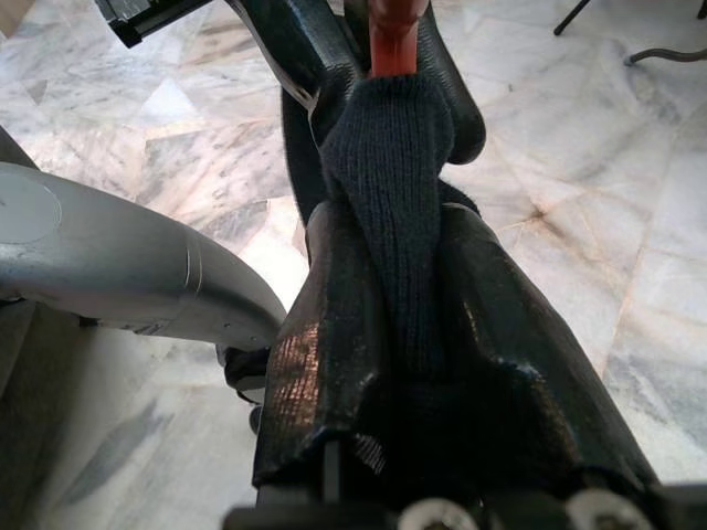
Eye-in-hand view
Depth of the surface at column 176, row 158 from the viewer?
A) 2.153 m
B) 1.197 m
B
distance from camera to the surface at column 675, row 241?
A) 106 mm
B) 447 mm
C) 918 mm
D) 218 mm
C
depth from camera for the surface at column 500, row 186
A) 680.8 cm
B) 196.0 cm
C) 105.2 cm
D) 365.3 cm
C
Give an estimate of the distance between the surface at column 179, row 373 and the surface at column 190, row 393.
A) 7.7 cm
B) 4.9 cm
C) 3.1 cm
B
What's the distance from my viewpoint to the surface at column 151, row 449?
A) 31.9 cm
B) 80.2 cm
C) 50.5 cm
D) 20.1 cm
B
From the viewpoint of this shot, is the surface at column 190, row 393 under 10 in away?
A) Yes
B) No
B
